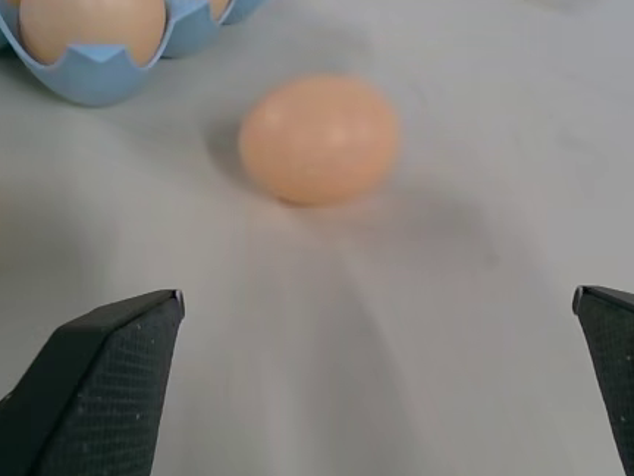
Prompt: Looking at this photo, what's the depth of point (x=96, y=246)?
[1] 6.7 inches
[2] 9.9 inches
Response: 1

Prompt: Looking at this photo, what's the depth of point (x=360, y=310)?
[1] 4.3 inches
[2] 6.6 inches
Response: 2

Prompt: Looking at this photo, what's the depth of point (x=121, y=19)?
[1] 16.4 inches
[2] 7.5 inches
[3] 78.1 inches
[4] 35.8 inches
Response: 2

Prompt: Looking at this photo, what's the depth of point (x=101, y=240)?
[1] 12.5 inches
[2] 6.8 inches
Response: 2

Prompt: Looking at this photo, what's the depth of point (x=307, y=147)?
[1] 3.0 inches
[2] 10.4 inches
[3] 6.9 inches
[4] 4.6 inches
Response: 3

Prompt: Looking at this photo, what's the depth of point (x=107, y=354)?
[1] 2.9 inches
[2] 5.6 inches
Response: 1

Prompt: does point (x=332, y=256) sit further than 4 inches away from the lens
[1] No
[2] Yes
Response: 2

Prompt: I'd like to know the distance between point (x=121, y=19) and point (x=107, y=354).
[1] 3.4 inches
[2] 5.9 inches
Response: 2

